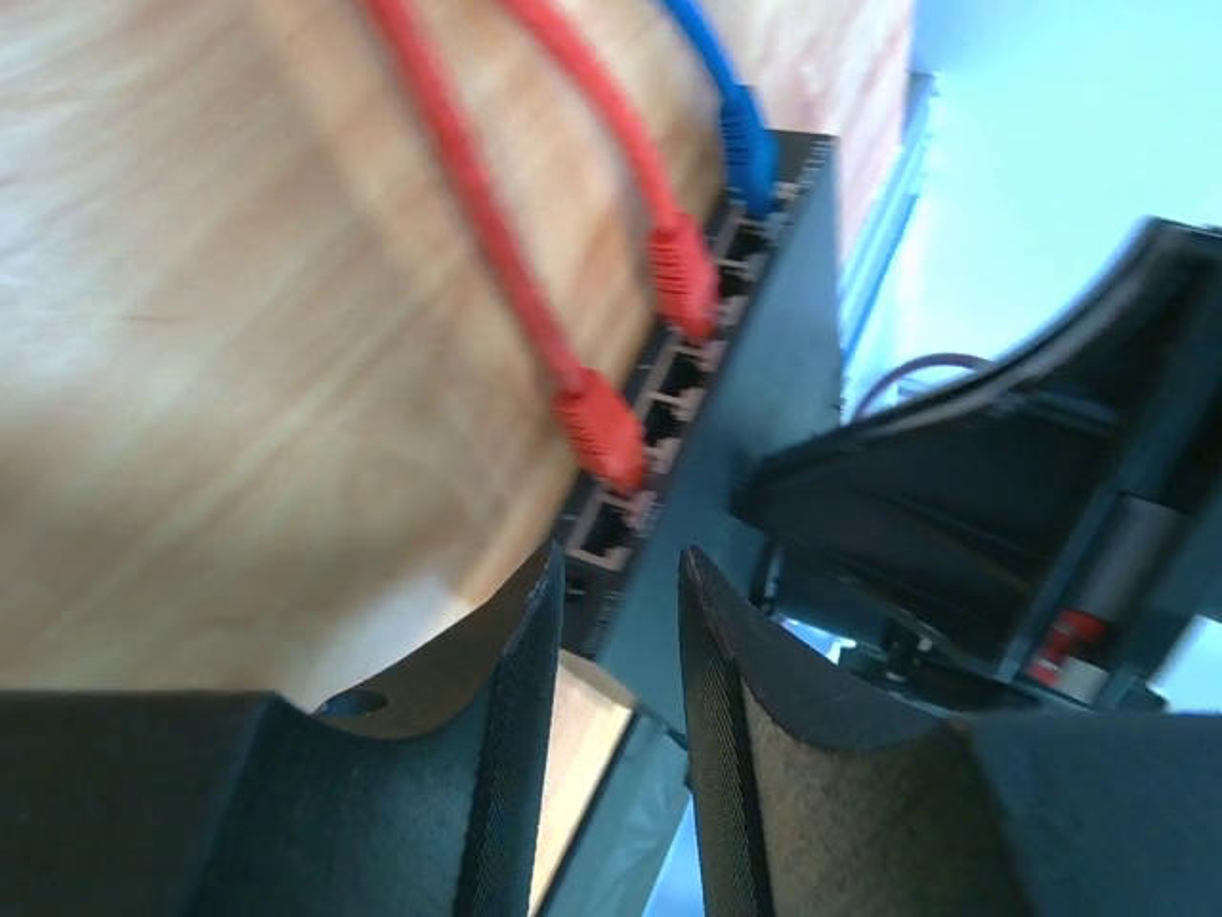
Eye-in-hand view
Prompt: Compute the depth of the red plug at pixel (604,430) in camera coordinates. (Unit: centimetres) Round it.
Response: 15

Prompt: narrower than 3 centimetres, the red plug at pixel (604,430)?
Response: Yep

